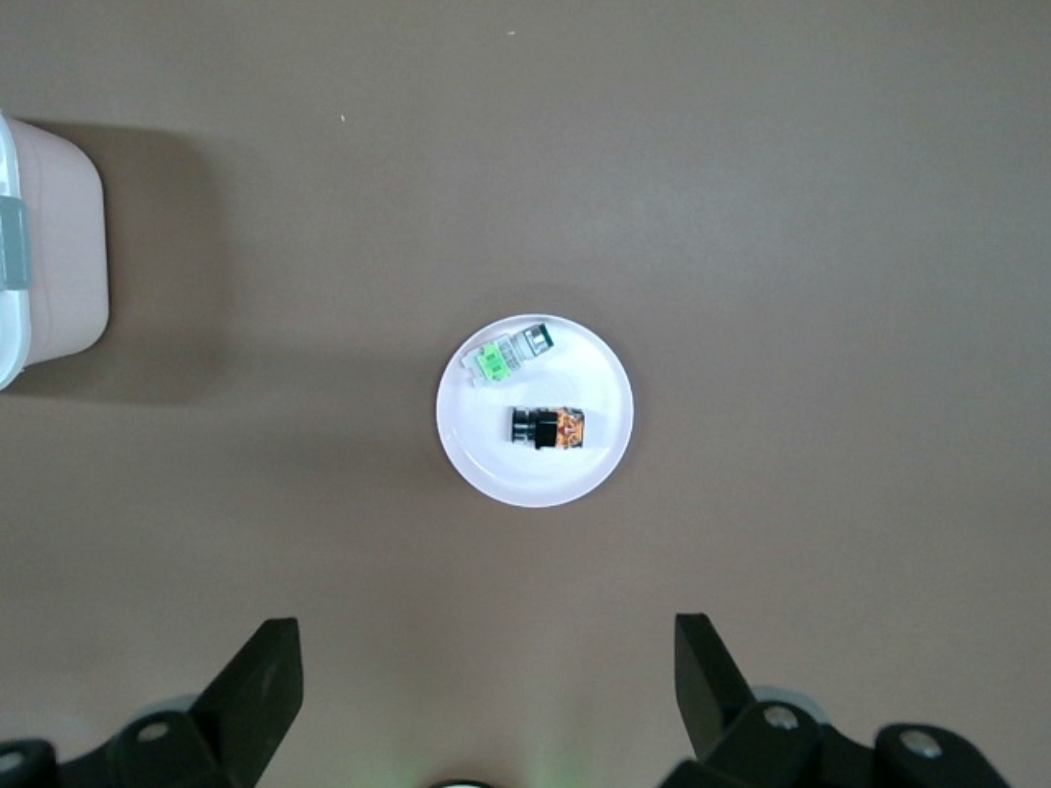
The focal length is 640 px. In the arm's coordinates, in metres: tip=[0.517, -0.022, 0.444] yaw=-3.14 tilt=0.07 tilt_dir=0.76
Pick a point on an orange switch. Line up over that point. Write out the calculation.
Orange switch: pixel (552, 430)
Spot straight below the gripper: (538, 380)
Offset right in the picture ≈ 0.013 m
Offset up in the picture ≈ -0.043 m
Picture right, in the arm's axes = (cos(yaw), sin(yaw)) = (cos(-3.14), sin(-3.14)) = (-1.000, -0.002)
Picture up, in the arm's axes = (-sin(yaw), cos(yaw)) = (0.002, -1.000)
Move = offset right × picture right + offset up × picture up = 0.013 × (-1.000, -0.002) + (-0.043) × (0.002, -1.000) = (-0.013, 0.043) m
Goal = tip + move = (0.517, -0.022) + (-0.013, 0.043) = (0.504, 0.021) m
Length of the move = √((-0.013)² + 0.043²) = 0.045 m
Lined up before moving (within 0.02 m)? 0.045 ≥ 0.02, so no
